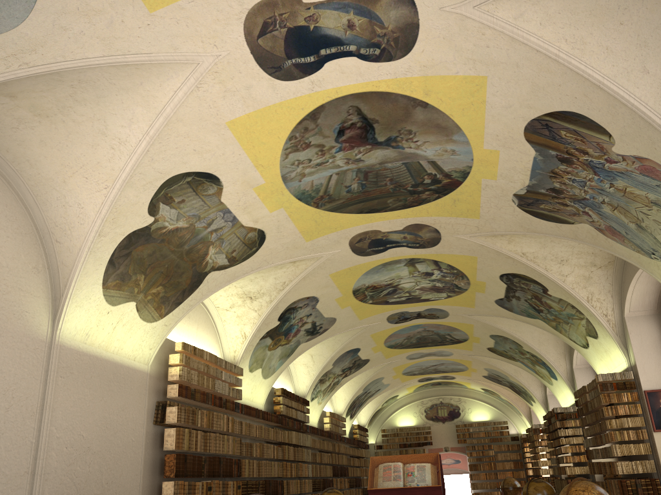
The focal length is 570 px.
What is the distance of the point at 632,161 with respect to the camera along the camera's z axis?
29.8ft

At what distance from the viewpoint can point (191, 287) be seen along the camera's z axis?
42.5 ft

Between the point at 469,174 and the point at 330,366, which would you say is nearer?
the point at 469,174

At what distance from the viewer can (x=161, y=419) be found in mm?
13079

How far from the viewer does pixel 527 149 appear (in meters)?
10.2

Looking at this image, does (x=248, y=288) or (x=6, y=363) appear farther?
(x=248, y=288)

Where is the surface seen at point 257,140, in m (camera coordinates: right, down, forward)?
(-1.30, -2.10, 10.14)

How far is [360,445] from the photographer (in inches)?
1368

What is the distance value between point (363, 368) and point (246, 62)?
21745 millimetres

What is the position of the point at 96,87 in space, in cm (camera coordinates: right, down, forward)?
(-333, -244, 814)

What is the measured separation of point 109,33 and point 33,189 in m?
3.54

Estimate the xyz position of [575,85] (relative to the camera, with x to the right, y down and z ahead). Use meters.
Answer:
(3.53, -2.50, 8.25)

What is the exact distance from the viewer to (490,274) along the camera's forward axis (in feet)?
55.4

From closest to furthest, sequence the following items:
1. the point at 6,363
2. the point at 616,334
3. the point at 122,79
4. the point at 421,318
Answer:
the point at 122,79, the point at 6,363, the point at 616,334, the point at 421,318

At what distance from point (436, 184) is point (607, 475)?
14.2 metres

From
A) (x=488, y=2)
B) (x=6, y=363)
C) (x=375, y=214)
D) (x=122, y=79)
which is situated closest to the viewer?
(x=488, y=2)

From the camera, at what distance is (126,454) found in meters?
11.5

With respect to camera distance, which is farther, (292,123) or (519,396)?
(519,396)

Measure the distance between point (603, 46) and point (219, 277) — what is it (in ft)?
30.2

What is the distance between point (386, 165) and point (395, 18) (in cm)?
400

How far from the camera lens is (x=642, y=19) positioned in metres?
7.25

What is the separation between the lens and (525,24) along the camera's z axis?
7591 mm

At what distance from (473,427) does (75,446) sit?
33.3 meters
